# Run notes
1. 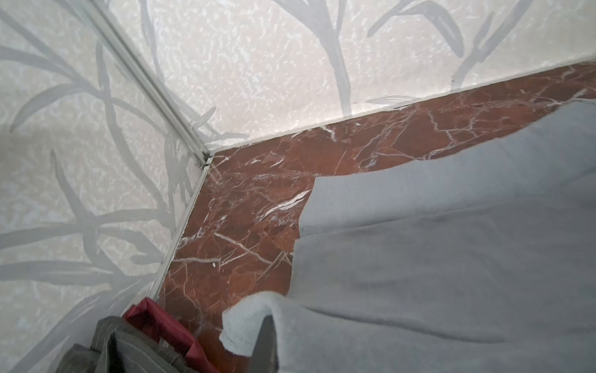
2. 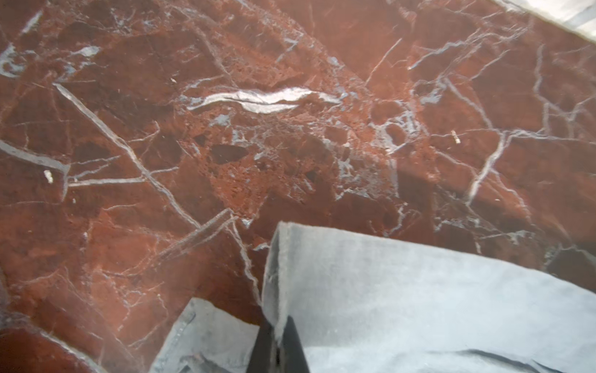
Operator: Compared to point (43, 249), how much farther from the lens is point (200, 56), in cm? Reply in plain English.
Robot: About 4.4 cm.
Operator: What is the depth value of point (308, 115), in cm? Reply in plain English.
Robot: It's about 20.5 cm away.
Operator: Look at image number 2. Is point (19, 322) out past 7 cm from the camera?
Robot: Yes.
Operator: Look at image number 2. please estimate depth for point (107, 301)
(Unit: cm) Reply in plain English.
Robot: Depth: 15.2 cm.
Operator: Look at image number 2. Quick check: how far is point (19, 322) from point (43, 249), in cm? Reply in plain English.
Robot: Estimated: 4.3 cm.
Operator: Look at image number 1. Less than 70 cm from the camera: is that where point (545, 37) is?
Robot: Yes.
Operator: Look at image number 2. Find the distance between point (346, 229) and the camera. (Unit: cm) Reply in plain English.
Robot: Close to 19.7 cm.
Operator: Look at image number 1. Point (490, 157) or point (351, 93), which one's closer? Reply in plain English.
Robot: Point (490, 157).
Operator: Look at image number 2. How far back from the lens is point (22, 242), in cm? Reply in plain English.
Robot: It's about 14.6 cm away.
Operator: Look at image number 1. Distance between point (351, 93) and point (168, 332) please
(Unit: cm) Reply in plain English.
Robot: It comes to 50.3 cm.
